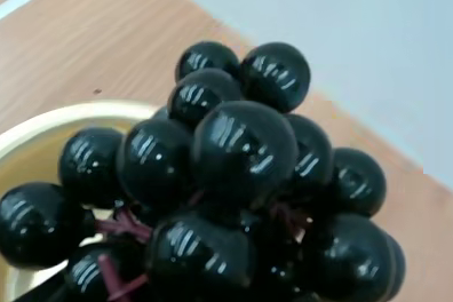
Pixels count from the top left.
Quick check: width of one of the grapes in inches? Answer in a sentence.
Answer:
I'd put it at 0.9 in.
